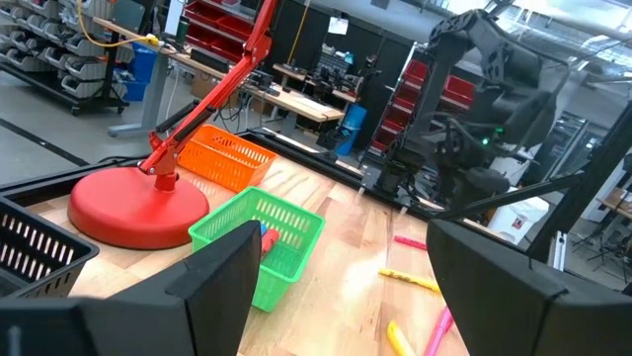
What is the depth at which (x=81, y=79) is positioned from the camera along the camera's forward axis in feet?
8.531

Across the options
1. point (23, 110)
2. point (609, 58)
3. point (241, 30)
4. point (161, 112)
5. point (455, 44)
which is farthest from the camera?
point (241, 30)

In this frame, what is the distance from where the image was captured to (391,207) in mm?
762

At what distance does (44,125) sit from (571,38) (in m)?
5.539

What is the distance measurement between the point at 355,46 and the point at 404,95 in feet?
3.749

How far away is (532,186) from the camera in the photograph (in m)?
0.691

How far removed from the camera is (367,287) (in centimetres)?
43.0

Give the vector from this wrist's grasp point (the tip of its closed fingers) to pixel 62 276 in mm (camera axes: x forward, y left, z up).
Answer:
(100, 180, -44)

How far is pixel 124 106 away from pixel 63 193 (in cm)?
327.9

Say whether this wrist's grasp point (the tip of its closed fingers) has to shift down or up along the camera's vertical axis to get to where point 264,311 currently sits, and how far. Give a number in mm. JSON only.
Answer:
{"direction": "down", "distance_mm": 114}

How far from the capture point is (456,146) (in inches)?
20.27

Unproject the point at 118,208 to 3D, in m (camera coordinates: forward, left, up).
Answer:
(0.344, 0.216, -0.029)

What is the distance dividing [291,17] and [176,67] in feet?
9.791

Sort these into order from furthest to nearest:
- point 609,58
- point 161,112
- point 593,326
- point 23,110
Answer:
point 609,58, point 161,112, point 23,110, point 593,326

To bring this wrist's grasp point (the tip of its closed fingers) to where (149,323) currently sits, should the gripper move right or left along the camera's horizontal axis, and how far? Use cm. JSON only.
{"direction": "left", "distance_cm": 3.5}

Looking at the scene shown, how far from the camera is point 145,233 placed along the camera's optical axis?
13.10 inches

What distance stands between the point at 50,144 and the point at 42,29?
110.0 centimetres

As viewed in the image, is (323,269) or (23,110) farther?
(23,110)

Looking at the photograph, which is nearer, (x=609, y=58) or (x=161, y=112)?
(x=161, y=112)

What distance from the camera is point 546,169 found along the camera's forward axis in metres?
4.263

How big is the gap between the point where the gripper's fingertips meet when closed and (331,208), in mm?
517

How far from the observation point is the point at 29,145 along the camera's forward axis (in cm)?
201.7

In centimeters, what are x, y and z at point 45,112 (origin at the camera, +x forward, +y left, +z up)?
(251.8, 217.1, 54.7)

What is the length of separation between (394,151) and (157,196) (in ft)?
1.684

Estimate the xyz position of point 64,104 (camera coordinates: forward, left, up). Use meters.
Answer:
(2.782, 2.233, 0.673)

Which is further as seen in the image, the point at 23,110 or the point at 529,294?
the point at 23,110

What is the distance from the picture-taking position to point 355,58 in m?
5.120
